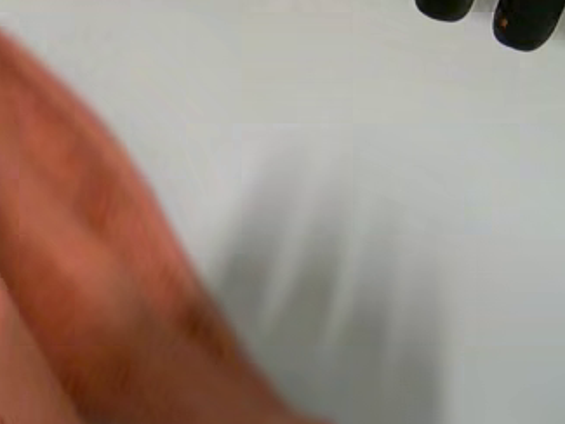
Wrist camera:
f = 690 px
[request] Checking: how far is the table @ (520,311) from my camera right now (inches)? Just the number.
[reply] 12.0
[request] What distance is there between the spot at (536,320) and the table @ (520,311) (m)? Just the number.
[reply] 0.007
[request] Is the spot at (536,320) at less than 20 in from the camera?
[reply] Yep.
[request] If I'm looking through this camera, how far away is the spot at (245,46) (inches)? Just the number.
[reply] 18.2
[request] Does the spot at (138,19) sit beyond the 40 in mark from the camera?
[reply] Nope.
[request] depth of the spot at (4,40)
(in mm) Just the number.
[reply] 375
